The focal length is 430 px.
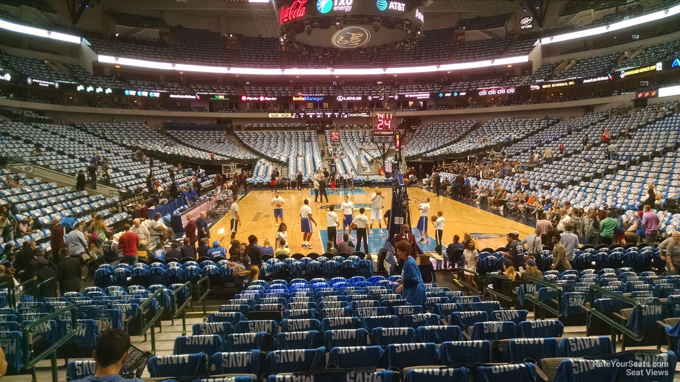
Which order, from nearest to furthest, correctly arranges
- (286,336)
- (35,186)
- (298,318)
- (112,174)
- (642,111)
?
(286,336), (298,318), (35,186), (112,174), (642,111)

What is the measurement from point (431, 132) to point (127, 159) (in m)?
30.5

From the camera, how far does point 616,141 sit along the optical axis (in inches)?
1051

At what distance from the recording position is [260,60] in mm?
49188

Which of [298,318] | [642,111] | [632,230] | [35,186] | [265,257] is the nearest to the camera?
[298,318]

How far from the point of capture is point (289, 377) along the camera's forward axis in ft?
10.9

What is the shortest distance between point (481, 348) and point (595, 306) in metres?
2.67

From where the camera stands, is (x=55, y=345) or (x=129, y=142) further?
(x=129, y=142)

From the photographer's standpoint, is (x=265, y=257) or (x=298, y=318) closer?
(x=298, y=318)

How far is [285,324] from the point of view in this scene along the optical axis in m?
5.19

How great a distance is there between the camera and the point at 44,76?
113 feet

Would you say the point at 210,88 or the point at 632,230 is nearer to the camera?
the point at 632,230

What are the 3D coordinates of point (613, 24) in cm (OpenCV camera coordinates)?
(2360, -1438, 3759)

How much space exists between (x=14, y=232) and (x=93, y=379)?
40.9 feet

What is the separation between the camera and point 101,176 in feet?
67.9

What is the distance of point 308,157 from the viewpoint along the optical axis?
124 feet

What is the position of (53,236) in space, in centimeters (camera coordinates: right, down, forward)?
(-684, 108, 1038)

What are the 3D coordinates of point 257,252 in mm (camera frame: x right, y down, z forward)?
(-1901, 1429, 10055)

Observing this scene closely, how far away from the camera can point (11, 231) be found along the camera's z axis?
11.7 metres

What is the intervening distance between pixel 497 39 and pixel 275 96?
83.6 feet

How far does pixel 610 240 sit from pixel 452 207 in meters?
10.8

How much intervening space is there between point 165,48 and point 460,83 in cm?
3216

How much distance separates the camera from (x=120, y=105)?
41344mm
